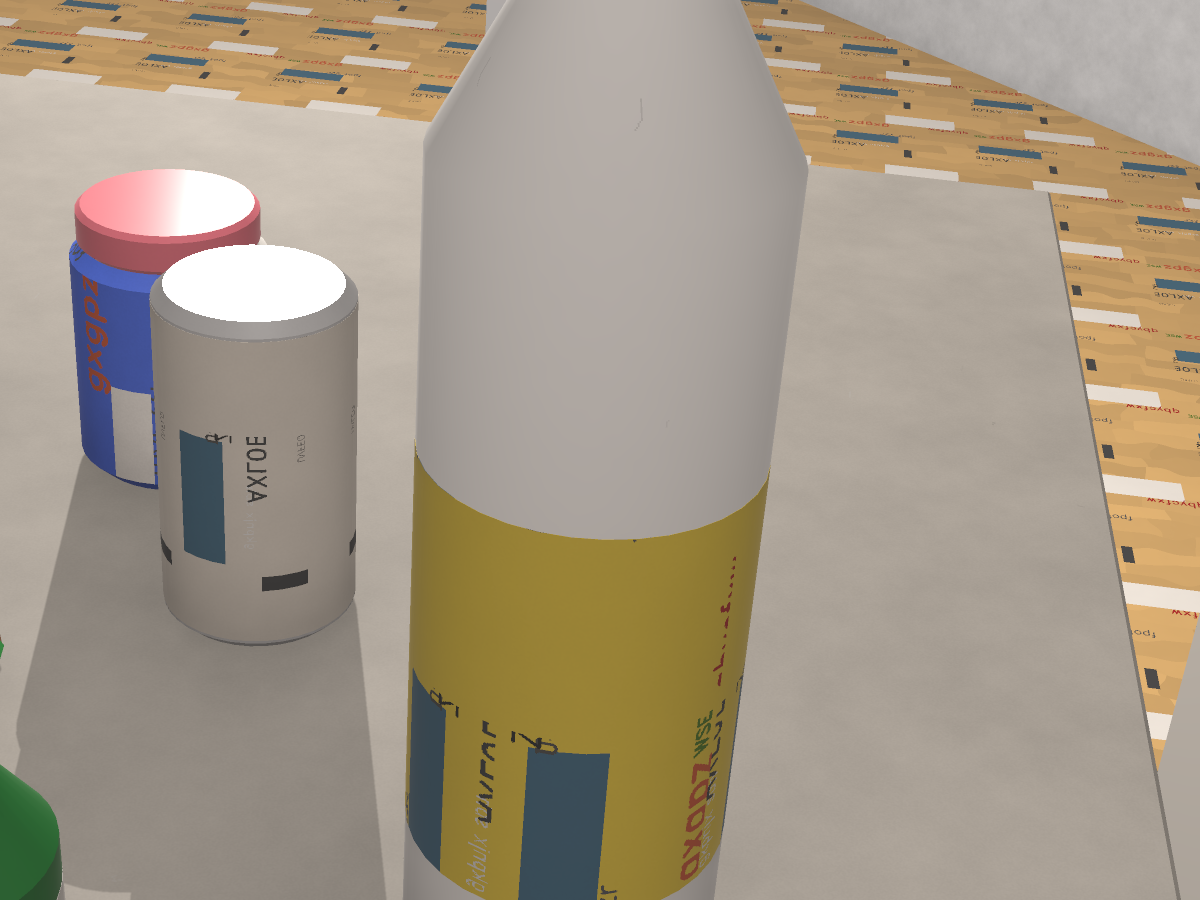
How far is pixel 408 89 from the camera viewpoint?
12.645ft

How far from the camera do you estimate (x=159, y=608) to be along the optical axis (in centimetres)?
68.5

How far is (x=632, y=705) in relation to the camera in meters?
0.479

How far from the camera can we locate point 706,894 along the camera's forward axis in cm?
53.9

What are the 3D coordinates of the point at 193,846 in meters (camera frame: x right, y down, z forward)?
(-0.119, 0.116, 0.582)

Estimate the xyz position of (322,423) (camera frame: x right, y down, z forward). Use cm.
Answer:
(-8.9, -0.8, 63.5)

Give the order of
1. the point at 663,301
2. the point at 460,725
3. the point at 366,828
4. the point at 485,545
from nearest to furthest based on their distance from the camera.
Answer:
the point at 663,301 < the point at 485,545 < the point at 460,725 < the point at 366,828

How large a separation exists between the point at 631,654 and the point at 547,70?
0.460ft

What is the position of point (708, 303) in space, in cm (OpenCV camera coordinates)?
(2.4, -3.2, 43.0)

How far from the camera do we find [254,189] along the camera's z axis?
3.316 feet

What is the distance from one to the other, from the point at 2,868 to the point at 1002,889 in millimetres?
296

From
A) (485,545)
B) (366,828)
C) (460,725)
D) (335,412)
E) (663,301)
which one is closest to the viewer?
(663,301)

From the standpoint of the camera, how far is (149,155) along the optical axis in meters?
1.040

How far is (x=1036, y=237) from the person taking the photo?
1.028m

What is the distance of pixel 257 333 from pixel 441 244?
0.183 metres

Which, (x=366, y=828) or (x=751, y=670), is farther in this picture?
(x=751, y=670)

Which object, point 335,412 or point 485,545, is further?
point 335,412

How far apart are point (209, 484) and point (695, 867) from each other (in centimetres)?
21.2

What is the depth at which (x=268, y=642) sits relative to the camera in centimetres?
66.5

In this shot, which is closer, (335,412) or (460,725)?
(460,725)

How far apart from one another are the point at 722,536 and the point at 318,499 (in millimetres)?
217

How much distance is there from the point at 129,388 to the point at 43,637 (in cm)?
10.5

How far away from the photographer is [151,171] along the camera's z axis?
750 millimetres
